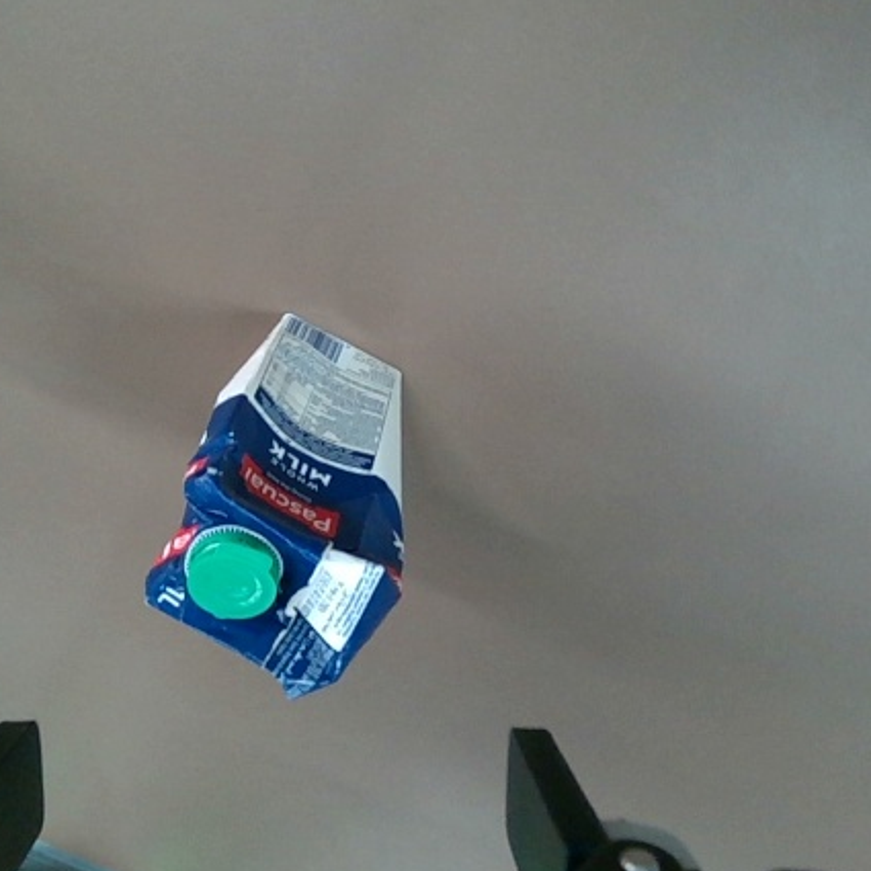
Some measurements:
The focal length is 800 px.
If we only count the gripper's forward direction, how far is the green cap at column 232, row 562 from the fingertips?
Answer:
3.8in.
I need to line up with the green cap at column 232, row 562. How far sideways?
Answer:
Left 0.9in.
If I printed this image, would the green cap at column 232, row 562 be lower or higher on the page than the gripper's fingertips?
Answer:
Higher.
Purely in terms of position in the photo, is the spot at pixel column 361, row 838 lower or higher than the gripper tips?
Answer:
Lower.
